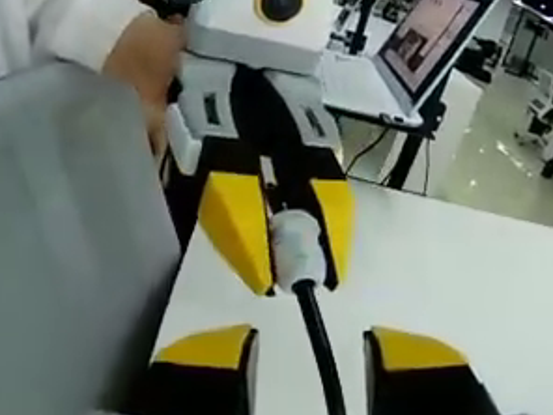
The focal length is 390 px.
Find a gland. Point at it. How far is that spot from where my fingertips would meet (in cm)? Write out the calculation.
Where the fingertips would meet: at (327, 334), depth ≈ 12.5 cm
Gland: at (296, 255), depth ≈ 14.8 cm
Ahead = object depth - fingertip depth = 14.8 - 12.5 = 2.3 cm
Right of the fingertips ≈ -1.1 cm
Down from the fingertips ≈ -2.3 cm
Distance = √(ahead² + right² + down²) = √(2.3² + (-1.1)² + (-2.3)²) = 3.4 cm
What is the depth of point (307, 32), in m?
0.22
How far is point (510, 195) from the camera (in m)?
2.81
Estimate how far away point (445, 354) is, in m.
0.09
